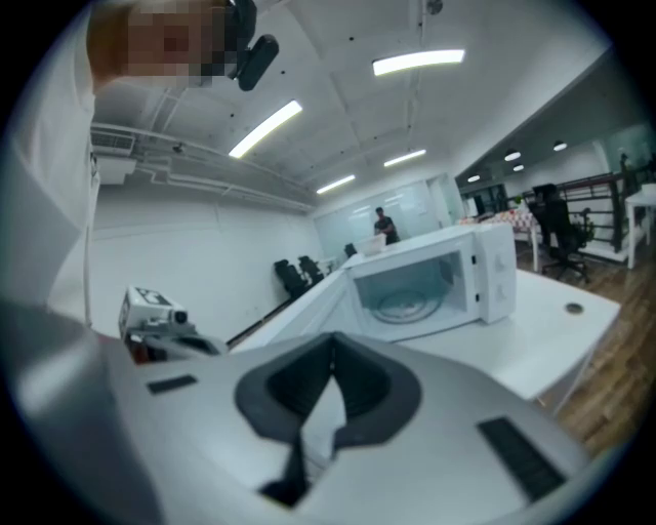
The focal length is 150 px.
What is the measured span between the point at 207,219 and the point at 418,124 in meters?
5.572

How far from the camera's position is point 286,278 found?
314.8 cm

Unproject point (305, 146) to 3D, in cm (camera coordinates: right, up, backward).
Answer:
(-69.6, 290.8, -347.2)

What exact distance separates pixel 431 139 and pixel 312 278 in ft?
19.155

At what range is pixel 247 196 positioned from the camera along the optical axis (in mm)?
3031

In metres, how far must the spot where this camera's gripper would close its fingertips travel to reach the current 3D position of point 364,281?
0.537

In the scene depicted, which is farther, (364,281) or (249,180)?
(249,180)

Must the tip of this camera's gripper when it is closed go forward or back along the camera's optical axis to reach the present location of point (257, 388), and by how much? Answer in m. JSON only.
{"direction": "back", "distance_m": 0.064}

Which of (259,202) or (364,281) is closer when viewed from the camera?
(364,281)

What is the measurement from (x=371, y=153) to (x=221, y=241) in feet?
15.962

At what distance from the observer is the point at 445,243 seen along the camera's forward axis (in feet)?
1.037

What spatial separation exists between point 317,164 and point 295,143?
4.376ft

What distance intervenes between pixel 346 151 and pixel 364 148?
0.537 m

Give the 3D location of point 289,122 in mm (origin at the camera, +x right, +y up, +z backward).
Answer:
(-898, 2818, -2539)

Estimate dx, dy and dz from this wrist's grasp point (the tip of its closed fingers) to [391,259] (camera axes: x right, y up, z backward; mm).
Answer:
(148, 48, -253)

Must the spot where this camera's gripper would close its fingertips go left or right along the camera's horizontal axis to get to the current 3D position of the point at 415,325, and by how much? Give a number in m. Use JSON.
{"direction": "right", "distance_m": 0.242}

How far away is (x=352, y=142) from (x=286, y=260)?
3.747m

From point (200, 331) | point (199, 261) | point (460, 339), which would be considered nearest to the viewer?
point (460, 339)

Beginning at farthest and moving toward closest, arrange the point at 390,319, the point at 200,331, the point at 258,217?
the point at 258,217 > the point at 200,331 > the point at 390,319

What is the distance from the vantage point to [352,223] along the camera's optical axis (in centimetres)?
537.2

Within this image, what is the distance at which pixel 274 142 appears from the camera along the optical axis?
2.958m

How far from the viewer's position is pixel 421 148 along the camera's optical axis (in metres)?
4.066

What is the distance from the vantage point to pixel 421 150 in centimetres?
339.7

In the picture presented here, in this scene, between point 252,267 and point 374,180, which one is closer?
point 252,267

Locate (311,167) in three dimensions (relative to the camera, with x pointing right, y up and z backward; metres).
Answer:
(-0.702, 2.930, -4.568)

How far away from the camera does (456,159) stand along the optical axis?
137.25 inches

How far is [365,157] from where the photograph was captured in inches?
176.83
